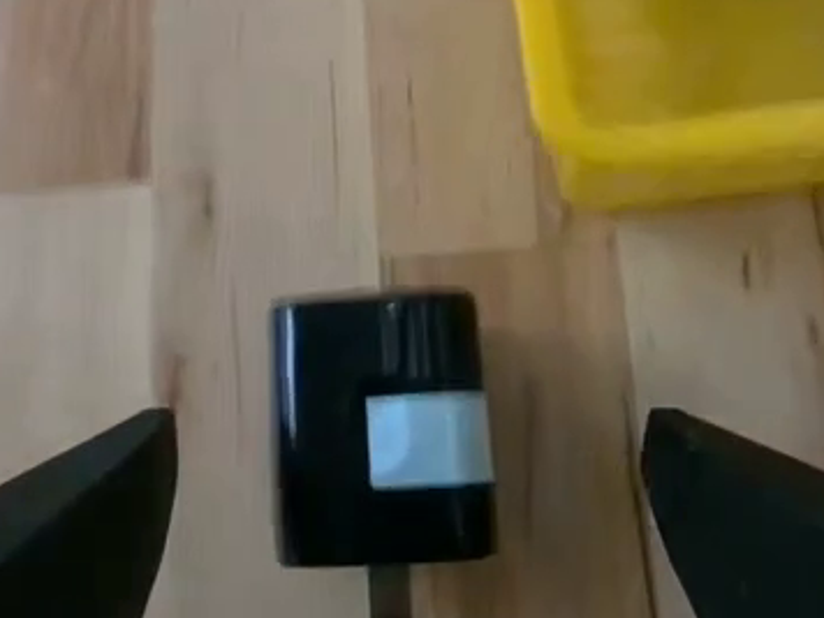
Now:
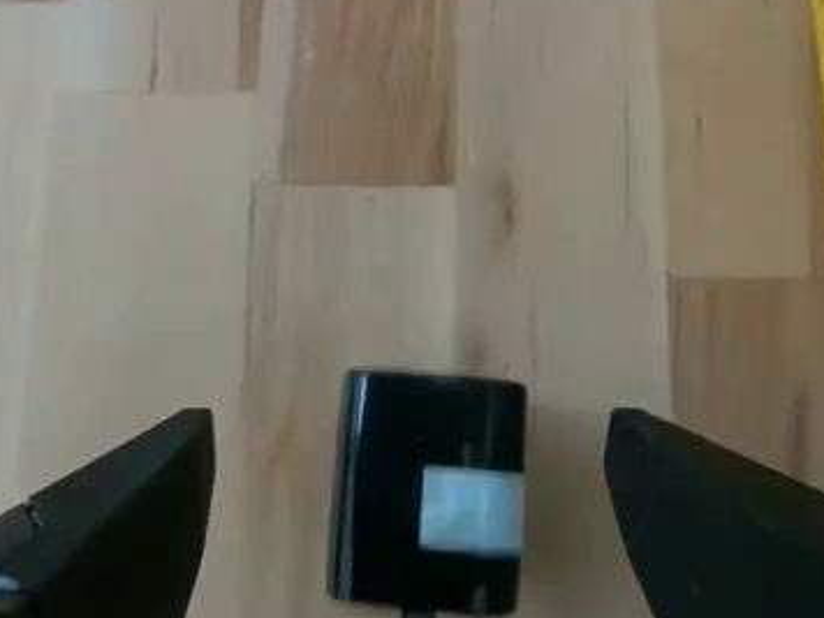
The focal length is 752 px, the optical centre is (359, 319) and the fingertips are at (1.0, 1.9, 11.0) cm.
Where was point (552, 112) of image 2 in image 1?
[252, 93]
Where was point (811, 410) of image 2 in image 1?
[542, 388]
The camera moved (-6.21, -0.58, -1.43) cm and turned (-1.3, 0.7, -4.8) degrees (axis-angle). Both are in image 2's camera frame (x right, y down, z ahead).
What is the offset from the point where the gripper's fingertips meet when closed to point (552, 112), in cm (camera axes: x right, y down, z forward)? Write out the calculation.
Match in image 1: (252, 93)
Lens distortion: small
Without the rotation = (252, 93) rotated by (1.3, -0.7, 4.8) degrees = (262, 65)
Disparity in x = 262 - 552 = -290 px
Pixels from centre = 262 - 359 = -97 px
Depth = (focal length · move right - pixels from centre · move ahead) / disparity = (752 · (-6.21) - (-97) · (-1.43)) / (-290) = (-4669.92 - 138.71) / (-290) = -4808.63 / (-290) = 16.6 cm
Right of the camera = (x - centre x) · depth / focal length = (552 - 359) · 16.6 / 752 = 4.3 cm
Down from the camera = (y - centre y) · depth / focal length = (112 - 319) · 16.6 / 752 = -4.6 cm
Offset = (right, down, depth) - fingertips = (4.3, -4.6, 16.6) - (1.0, 1.9, 11.0) = (3.3, -6.5, 5.6) cm
Between the fingers? no
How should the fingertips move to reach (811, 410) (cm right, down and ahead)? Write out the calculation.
Match in image 1: (542, 388)
Lens distortion: small
Without the rotation = (542, 388) rotated by (1.3, -0.7, 4.8) degrees = (526, 385)
Disparity in x = 526 - 811 = -285 px
Pixels from centre = 526 - 359 = 167 px
Depth = (focal length · move right - pixels from centre · move ahead) / disparity = (752 · (-6.21) - 167 · (-1.43)) / (-285) = (-4669.92 - (-238.81)) / (-285) = -4431.11 / (-285) = 15.5 cm
Right of the camera = (x - centre x) · depth / focal length = (811 - 359) · 15.5 / 752 = 9.3 cm
Down from the camera = (y - centre y) · depth / focal length = (410 - 319) · 15.5 / 752 = 1.9 cm
Offset = (right, down, depth) - fingertips = (9.3, 1.9, 15.5) - (1.0, 1.9, 11.0) = (8.3, 0.0, 4.5) cm
Between the fingers? no
